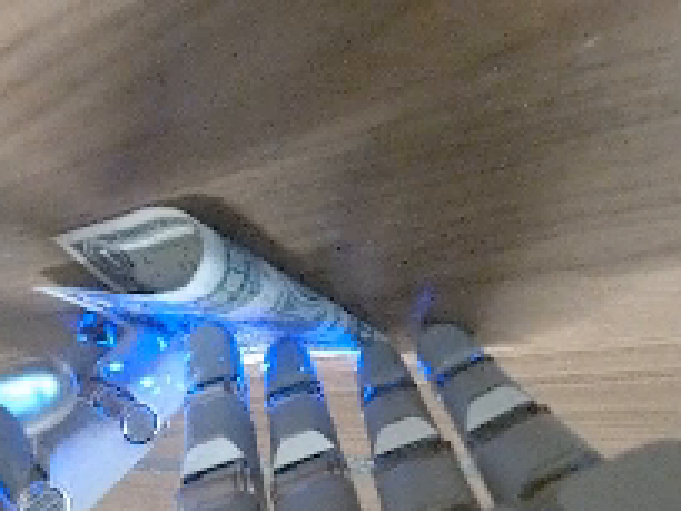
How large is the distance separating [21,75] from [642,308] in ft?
0.472

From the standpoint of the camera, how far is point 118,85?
0.503 ft

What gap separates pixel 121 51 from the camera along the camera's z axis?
0.146 meters

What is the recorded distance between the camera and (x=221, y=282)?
17.3 centimetres

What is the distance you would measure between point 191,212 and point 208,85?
0.137ft

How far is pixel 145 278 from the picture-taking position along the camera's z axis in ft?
0.604

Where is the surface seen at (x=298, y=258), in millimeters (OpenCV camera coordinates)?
(-11, 2, 189)

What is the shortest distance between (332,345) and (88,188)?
71 mm

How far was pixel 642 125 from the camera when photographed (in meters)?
0.136

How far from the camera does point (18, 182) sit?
0.188 m

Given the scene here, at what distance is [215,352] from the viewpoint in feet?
0.525

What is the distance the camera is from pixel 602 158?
0.472 ft

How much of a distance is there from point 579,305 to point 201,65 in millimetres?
100

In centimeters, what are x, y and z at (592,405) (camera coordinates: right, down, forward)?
(7.1, 4.1, 21.8)

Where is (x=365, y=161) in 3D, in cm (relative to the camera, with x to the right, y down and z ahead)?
(0.4, -1.6, 15.7)

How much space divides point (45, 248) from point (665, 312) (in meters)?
0.163

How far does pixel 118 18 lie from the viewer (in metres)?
0.140
